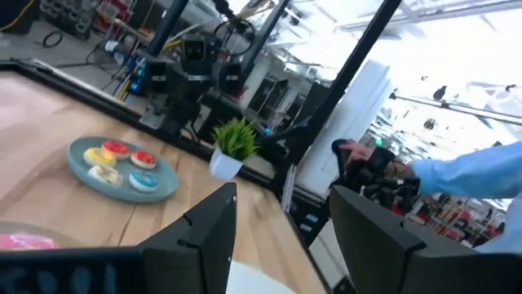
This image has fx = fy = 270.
Prompt: Find: distance between gripper tips and the donut at column 142, row 179. Report lengths in cm. A rough figure will do.
Response: About 38 cm.

Prompt: how far is the teal plate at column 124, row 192 away from the gripper tips
Report lengths in cm. A rough figure will do.
Response: About 35 cm.

